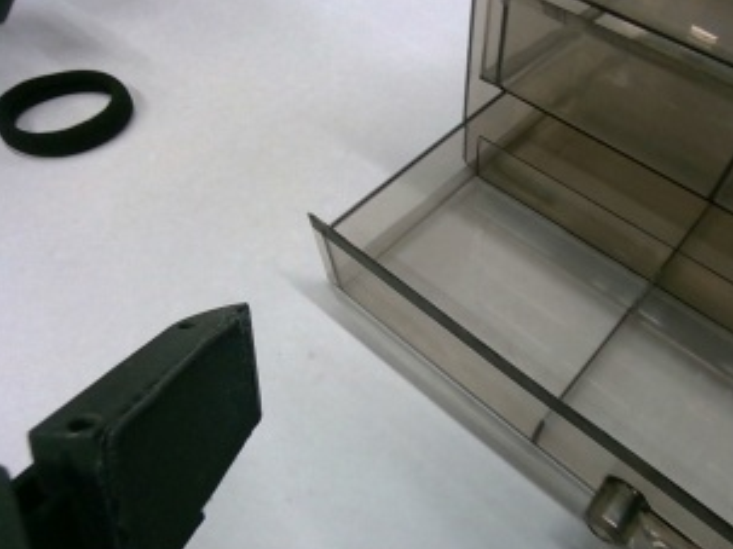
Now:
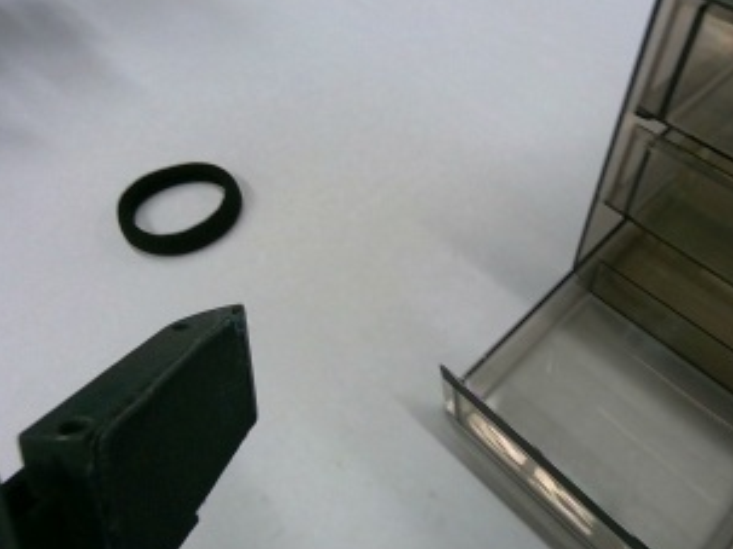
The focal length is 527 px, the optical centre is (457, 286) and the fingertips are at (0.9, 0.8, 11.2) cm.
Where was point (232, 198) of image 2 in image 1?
[121, 104]
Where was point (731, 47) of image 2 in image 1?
out of view
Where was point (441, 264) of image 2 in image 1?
[334, 160]
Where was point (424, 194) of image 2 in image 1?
[322, 100]
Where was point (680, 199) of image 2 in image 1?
[559, 68]
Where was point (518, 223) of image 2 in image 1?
[414, 124]
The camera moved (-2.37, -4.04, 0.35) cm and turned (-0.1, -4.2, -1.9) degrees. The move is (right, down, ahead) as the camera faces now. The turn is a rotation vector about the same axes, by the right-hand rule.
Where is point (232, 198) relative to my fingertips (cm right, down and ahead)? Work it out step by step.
Match in image 1: (121, 104)
Lens distortion: small
With the camera's turn undone = (121, 104) rotated by (0.1, 4.2, 1.9) degrees = (179, 101)
Shift in y = 101 - 198 = -97 px
Pixels from centre = 101 - 286 = -185 px
Depth = (focal length · move down - pixels from centre · move ahead) / shift = (527 · (-4.04) - (-185) · 0.35) / (-97) = (-2129.08 - (-64.75)) / (-97) = -2064.33 / (-97) = 21.3 cm
Right of the camera = (x - centre x) · depth / focal length = (232 - 457) · 21.3 / 527 = -9.1 cm
Down from the camera = (y - centre y) · depth / focal length = (198 - 286) · 21.3 / 527 = -3.6 cm
From the fingertips = (right, down, depth) - fingertips = (-9.1, -3.6, 21.3) - (0.9, 0.8, 11.2) = (-10.0, -4.4, 10.1) cm
Between the fingers? no
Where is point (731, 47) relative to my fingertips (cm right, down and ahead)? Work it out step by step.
Match in image 1: out of view, so can't triangulate
Depth ≈ 10.8 cm
Right of the camera = (x - centre x) · depth / focal length = (731 - 457) · 10.8 / 527 = 5.6 cm
Down from the camera = (y - centre y) · depth / focal length = (47 - 286) · 10.8 / 527 = -4.9 cm
From the fingertips = (right, down, depth) - fingertips = (5.6, -4.9, 10.8) - (0.9, 0.8, 11.2) = (4.7, -5.7, -0.4) cm
Between the fingers? no
